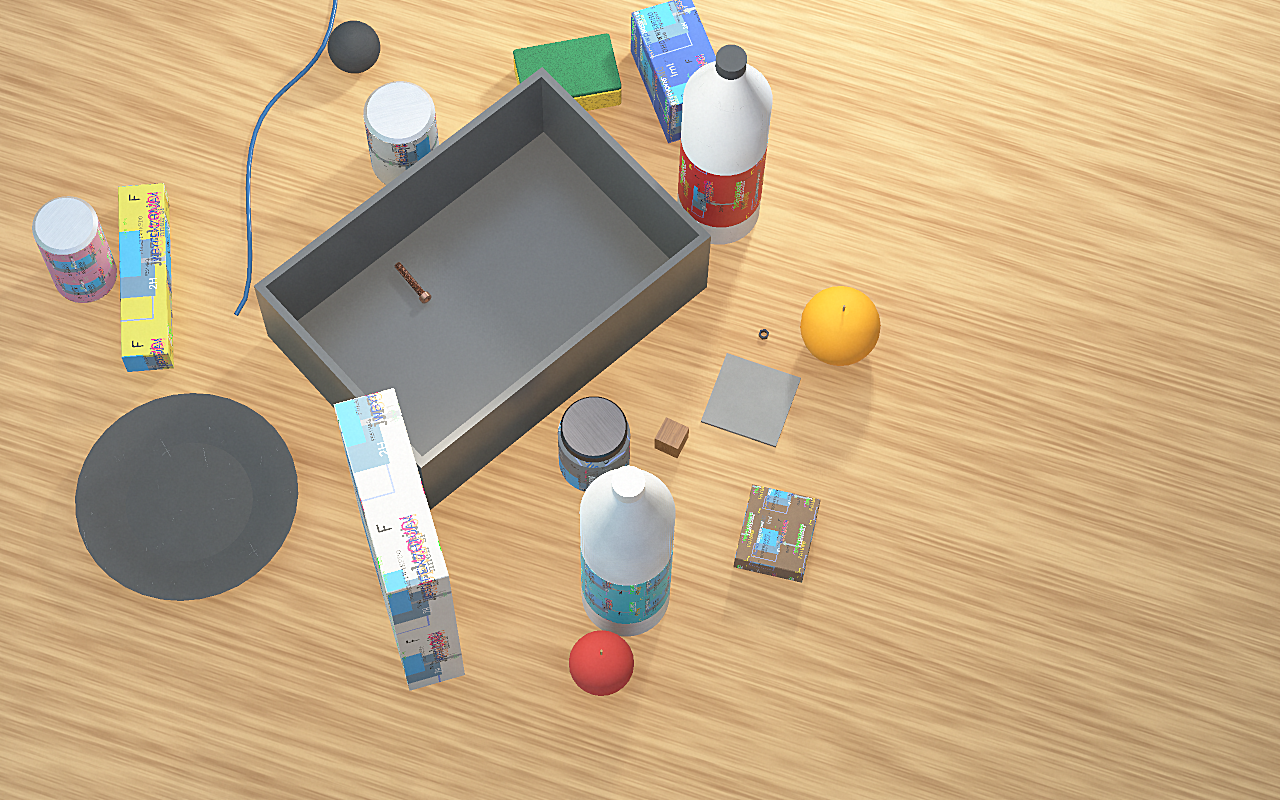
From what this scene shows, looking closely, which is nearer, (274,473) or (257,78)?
(274,473)

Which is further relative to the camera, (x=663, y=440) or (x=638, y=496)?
(x=663, y=440)

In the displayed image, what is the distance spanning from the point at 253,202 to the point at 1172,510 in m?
1.01

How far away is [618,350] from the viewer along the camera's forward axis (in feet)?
8.89

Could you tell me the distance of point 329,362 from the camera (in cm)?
259.3

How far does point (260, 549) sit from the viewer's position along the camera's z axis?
2626 mm

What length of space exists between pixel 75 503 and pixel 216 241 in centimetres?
32.7

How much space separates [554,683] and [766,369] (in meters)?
0.40

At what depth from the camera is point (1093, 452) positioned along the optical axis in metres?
2.69

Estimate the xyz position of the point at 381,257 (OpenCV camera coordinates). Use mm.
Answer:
(-272, -150, 2768)

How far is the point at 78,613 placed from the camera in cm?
261.4

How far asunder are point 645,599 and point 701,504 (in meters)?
0.18

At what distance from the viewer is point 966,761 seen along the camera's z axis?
2566 mm

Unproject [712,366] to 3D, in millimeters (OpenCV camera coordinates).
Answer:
(75, -35, 2727)

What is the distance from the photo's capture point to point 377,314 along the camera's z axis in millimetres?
2742

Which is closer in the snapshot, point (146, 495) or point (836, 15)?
point (146, 495)

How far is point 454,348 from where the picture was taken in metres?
2.73
